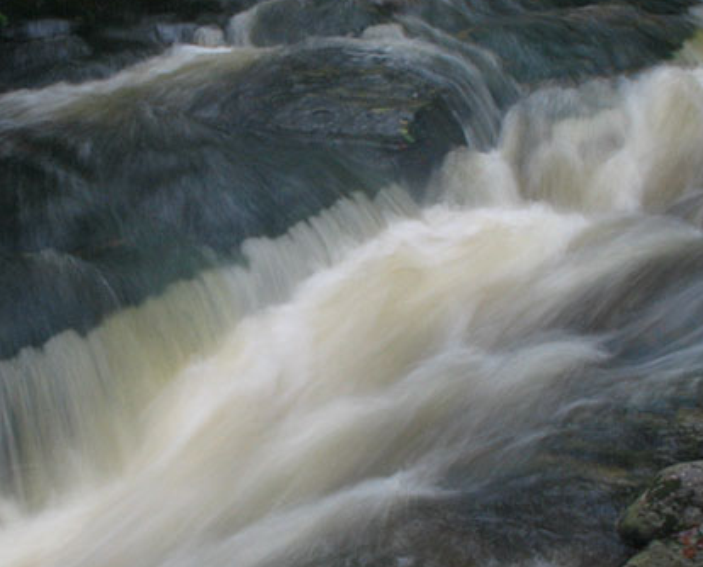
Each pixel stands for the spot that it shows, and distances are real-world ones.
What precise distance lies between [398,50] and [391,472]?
471 cm

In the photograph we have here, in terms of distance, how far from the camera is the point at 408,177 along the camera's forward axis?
8020 mm

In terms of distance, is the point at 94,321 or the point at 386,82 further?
the point at 386,82

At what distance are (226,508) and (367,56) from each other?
15.5ft

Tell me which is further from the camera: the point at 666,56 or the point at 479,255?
the point at 666,56

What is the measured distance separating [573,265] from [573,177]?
120 cm

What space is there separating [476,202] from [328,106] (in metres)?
1.39

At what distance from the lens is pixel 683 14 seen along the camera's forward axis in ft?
34.9

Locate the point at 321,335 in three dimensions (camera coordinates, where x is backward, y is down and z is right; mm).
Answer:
(-6875, 339, -197)

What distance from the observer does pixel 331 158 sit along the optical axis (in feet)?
26.0

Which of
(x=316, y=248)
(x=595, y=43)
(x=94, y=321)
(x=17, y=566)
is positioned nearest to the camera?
(x=17, y=566)

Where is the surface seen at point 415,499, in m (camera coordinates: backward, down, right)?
(-5.25, 1.08, 0.31)

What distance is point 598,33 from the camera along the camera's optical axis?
988 centimetres

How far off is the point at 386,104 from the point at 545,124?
1.42 metres

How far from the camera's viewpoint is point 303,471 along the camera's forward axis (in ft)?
19.0

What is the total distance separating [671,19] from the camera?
1044cm

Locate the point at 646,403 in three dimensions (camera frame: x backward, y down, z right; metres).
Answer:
(-5.82, 0.65, 1.59)

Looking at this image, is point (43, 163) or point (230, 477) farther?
point (43, 163)

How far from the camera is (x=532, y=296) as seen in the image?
24.0 feet

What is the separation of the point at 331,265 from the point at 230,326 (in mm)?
1008

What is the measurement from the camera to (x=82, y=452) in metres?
5.85

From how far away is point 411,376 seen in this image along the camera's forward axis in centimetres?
658

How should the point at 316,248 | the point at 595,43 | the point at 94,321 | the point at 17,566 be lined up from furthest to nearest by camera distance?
the point at 595,43 > the point at 316,248 > the point at 94,321 > the point at 17,566
